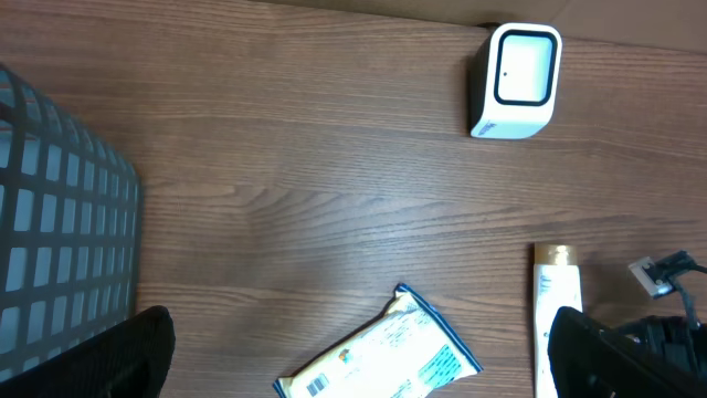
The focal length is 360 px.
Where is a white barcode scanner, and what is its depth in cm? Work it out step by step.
Location: (514, 67)
Endpoints: (511, 139), (517, 23)
Span in pixels = √((517 - 511)² + (139 - 23)²) = 116 px
True span ≈ 13.9 cm
Depth = focal length · true span / span in pixels = 360 · 13.9 / 116 = 43.1 cm
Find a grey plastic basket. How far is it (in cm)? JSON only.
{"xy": [70, 181], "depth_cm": 26.8}
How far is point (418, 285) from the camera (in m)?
0.45
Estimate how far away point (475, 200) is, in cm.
47.6
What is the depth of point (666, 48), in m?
0.53
